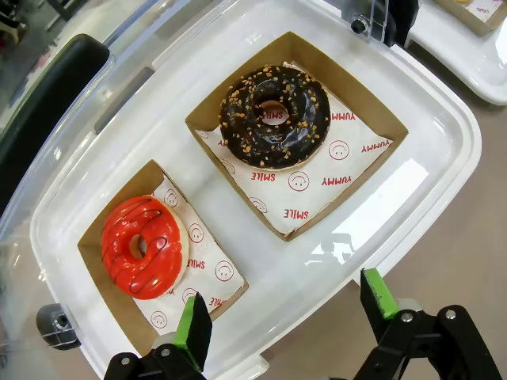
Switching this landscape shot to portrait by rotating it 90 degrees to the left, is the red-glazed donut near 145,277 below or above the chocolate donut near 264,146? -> below
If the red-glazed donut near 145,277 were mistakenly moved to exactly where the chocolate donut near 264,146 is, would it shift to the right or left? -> right
